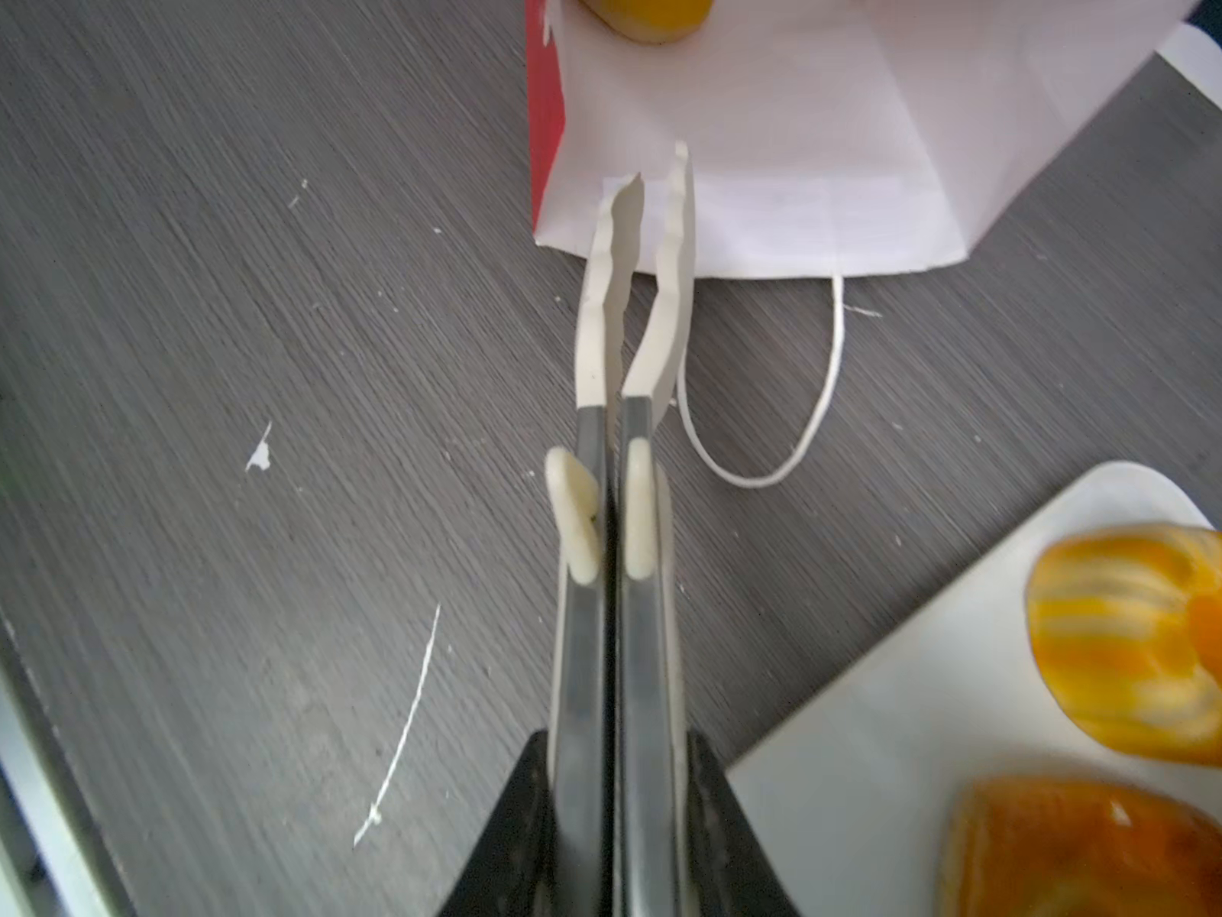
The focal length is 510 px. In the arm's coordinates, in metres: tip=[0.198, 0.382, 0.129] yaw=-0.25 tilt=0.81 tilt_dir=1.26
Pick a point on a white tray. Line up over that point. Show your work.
White tray: pixel (938, 714)
Spot straight below the gripper: (611, 758)
Error right in the image ~ 0.145 m
Error up in the image ~ -0.004 m
Image right, in the arm's axes = (cos(yaw), sin(yaw)) = (cos(-0.25), sin(-0.25)) = (0.969, -0.247)
Image up, in the arm's axes = (-sin(yaw), cos(yaw)) = (0.247, 0.969)
Move = error right * image right + error up * image up = 0.145 * (0.969, -0.247) + (-0.004) * (0.247, 0.969) = (0.140, -0.040) m
Goal = tip + move = (0.198, 0.382) + (0.140, -0.040) = (0.338, 0.342) m
Length of the move = sqrt(0.140**2 + (-0.040)**2) = 0.146 m
Lined up already (within 0.02 m)? 0.146 >= 0.02, so no
